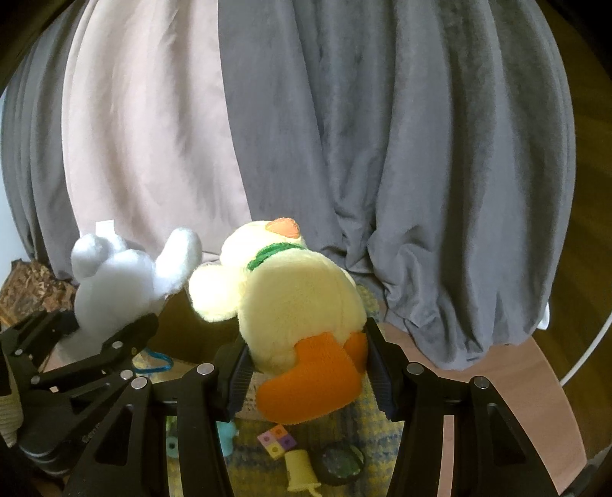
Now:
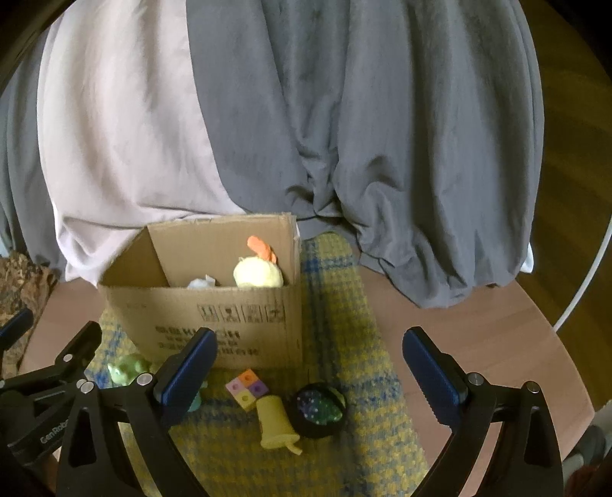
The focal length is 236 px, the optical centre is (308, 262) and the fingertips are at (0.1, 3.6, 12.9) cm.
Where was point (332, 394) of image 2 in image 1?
[353, 452]
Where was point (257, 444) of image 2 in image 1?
[283, 487]
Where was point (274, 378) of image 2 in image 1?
[300, 431]
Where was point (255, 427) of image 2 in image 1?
[281, 472]
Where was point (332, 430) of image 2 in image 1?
[350, 480]
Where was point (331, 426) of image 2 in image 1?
[350, 478]
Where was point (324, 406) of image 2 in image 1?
[346, 463]
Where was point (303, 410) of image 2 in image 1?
[327, 466]
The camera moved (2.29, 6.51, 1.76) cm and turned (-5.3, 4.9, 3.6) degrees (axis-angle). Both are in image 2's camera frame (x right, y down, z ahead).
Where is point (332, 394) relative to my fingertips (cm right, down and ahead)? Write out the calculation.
Match in image 1: (353, 452)
Lens distortion: too large to triangulate
Depth ~ 20.5 cm
Right of the camera ~ 2.3 cm
Down from the camera ~ 12.9 cm
Offset = (right, down, depth) - fingertips = (2.3, 12.9, 20.5) - (0.1, 3.6, 12.9) = (2.2, 9.3, 7.6) cm
Between the fingers? no
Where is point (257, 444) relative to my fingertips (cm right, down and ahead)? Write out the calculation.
Match in image 1: (283, 487)
Lens distortion: too large to triangulate
Depth ~ 19.8 cm
Right of the camera ~ -5.7 cm
Down from the camera ~ 19.9 cm
Offset = (right, down, depth) - fingertips = (-5.7, 19.9, 19.8) - (0.1, 3.6, 12.9) = (-5.8, 16.3, 6.9) cm
Between the fingers? no
